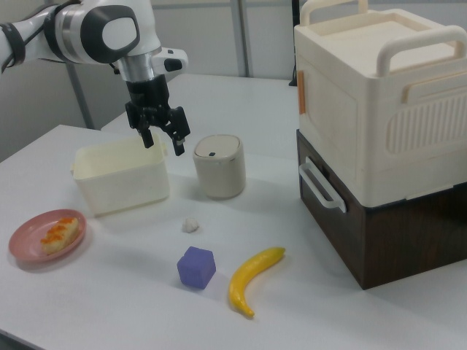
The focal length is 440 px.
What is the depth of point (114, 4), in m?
0.723
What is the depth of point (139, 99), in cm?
84.3
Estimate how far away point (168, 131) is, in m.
0.880
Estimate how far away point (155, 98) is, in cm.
84.4
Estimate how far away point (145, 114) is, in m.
0.887
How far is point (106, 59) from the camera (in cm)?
72.3
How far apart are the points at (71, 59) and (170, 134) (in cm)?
23.0
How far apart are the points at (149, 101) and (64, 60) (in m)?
0.163
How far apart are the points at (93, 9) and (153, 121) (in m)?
0.247
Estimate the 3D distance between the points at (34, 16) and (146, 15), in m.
0.185
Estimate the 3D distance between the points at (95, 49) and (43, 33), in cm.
10.9
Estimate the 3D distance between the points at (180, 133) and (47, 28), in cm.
29.2
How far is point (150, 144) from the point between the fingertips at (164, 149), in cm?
4.3
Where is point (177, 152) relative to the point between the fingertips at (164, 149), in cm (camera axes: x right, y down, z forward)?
3.3, 0.7, -3.9
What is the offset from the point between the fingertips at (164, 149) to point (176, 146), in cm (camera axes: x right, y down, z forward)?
3.2, -0.3, -4.4
